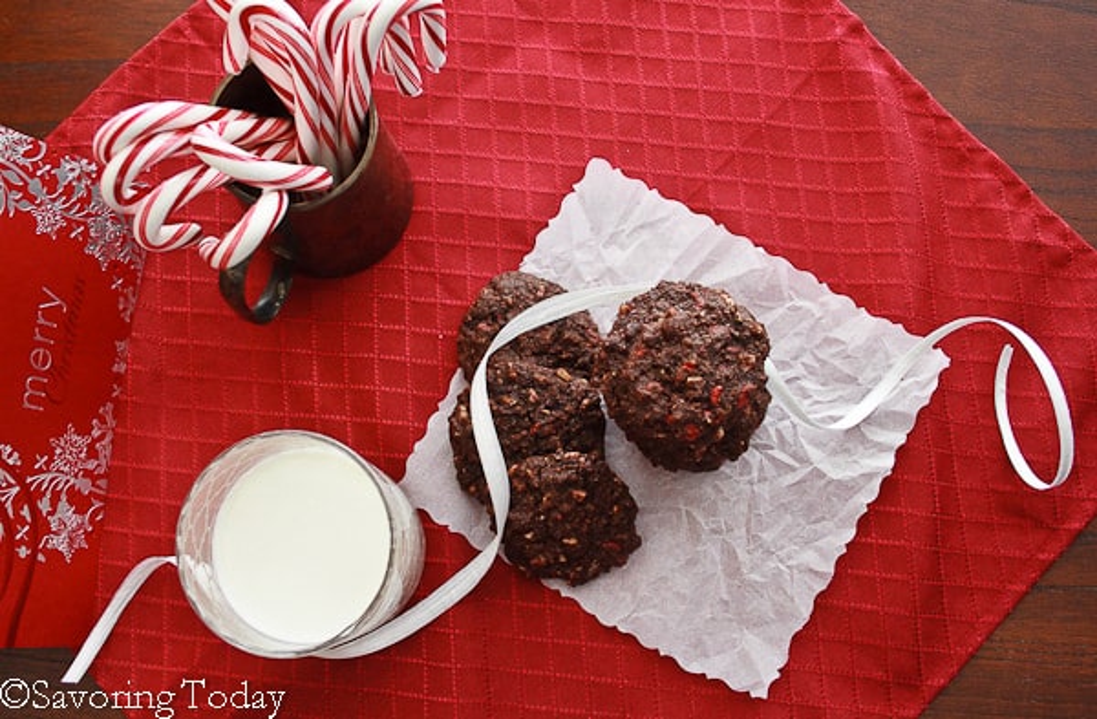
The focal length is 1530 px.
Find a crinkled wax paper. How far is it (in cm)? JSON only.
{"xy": [750, 504], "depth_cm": 58.2}
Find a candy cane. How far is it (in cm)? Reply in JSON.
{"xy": [170, 145], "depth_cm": 50.2}
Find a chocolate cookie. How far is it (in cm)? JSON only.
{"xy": [686, 375], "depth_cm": 53.3}
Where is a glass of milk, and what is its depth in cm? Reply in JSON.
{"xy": [297, 546], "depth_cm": 54.0}
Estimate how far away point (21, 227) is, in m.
0.55
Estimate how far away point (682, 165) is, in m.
0.61
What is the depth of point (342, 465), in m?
0.54
